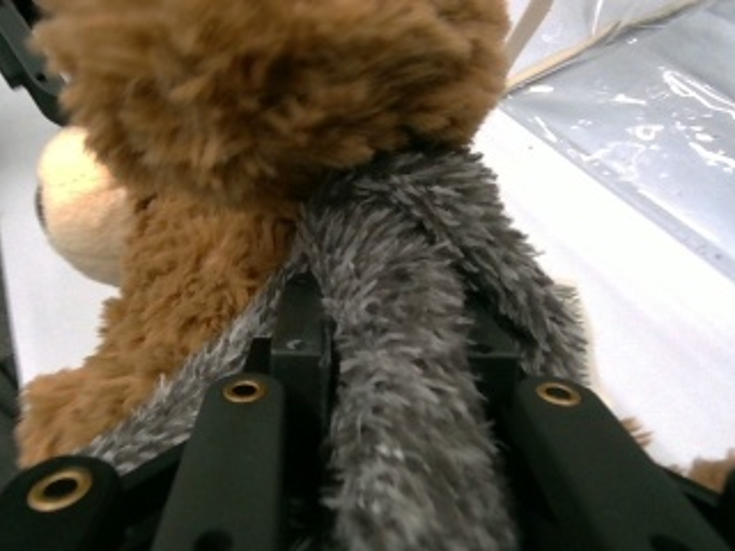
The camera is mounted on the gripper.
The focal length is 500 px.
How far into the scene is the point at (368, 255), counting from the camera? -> 88 millimetres
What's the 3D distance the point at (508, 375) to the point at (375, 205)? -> 38 millimetres
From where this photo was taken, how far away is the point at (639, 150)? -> 281 millimetres
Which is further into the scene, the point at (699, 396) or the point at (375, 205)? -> the point at (699, 396)
